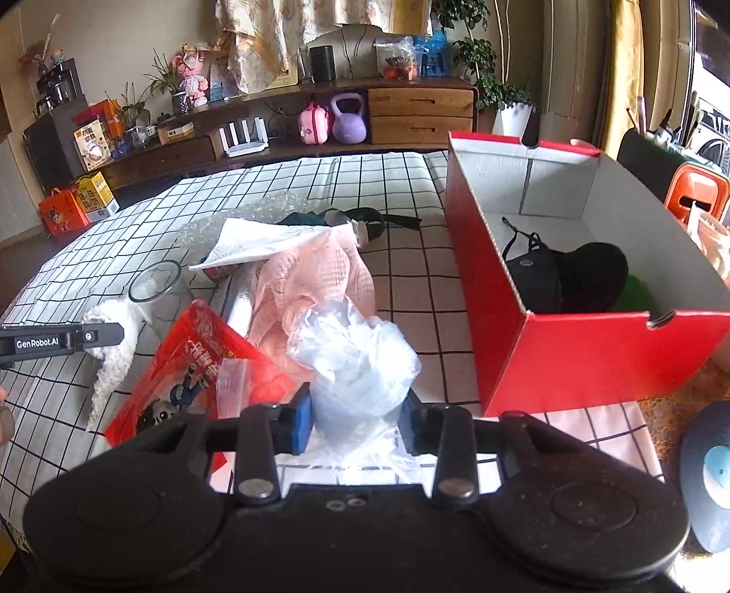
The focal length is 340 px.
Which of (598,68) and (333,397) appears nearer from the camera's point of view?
(333,397)

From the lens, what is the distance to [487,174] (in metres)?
0.364

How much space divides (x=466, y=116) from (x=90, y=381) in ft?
5.620

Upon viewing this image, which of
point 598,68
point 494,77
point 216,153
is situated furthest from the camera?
point 216,153

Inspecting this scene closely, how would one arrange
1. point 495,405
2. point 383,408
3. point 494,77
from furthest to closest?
1. point 494,77
2. point 495,405
3. point 383,408

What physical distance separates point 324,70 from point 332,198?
1510mm

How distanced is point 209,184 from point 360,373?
1.985 ft

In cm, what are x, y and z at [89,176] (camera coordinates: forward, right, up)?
(155.8, -174.5, 87.0)

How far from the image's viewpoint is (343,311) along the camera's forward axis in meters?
0.130

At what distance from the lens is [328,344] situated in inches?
4.83

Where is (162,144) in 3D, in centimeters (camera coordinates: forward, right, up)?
(153.7, -111.8, 94.5)

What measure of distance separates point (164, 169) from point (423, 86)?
1.501m

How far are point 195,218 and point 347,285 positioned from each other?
0.389m

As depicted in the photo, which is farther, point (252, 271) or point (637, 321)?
point (252, 271)

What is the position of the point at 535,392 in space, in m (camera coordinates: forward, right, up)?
(0.199, 0.117, -0.055)

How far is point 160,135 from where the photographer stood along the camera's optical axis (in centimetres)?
150.9

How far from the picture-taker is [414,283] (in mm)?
333

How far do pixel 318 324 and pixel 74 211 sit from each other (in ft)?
8.461

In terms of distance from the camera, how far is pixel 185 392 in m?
0.218

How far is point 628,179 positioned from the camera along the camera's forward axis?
0.890 feet

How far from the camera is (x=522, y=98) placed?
4.230 feet

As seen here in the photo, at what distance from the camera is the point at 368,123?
1.492 m

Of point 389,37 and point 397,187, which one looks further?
point 389,37
